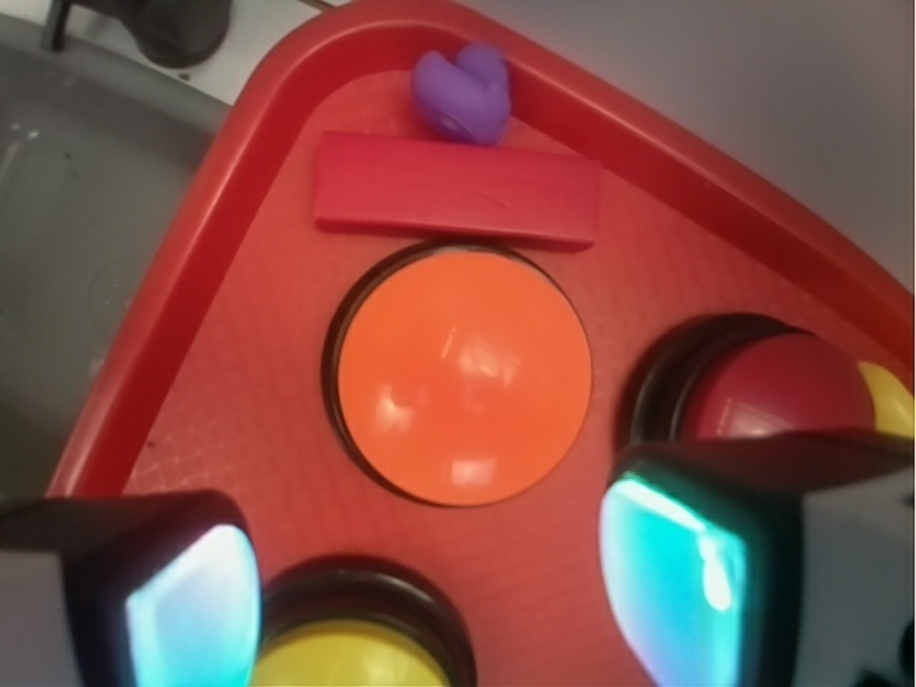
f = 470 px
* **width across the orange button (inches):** 3
